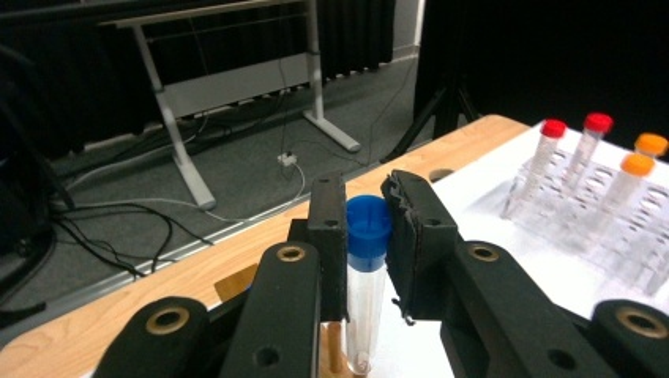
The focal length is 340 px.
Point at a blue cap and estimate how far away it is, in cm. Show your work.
Position in the image: (368, 216)
Endpoints: (369, 196), (369, 271)
Apparent size = 271 - 196 = 75 px
True size ≈ 2.2 cm
Distance = focal length * true size / apparent size = 340 * 2.2 / 75 = 10.0 cm
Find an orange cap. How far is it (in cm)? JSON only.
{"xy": [638, 164], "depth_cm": 29.4}
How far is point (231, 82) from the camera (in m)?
1.596
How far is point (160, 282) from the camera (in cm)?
38.1
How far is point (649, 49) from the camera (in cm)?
84.3
